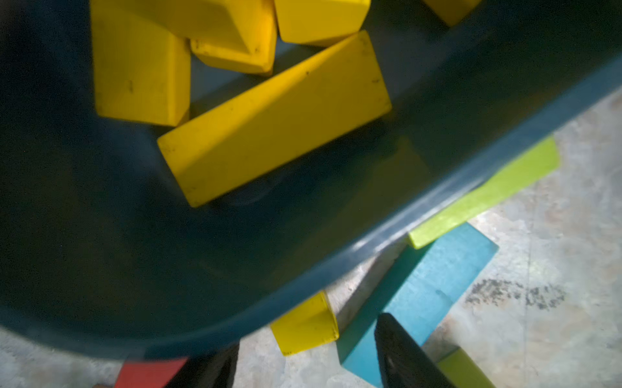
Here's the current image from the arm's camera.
Looking through the camera, the long bar at pixel (274, 117) is about 9 centimeters away.
Measured from the camera, point (371, 111) is 9 centimeters away.
The range from the camera to point (531, 233) is 12 centimeters.
Measured from the camera, point (474, 31) is 9 centimeters away.
Measured from the camera, point (57, 147) is 8 centimeters away.
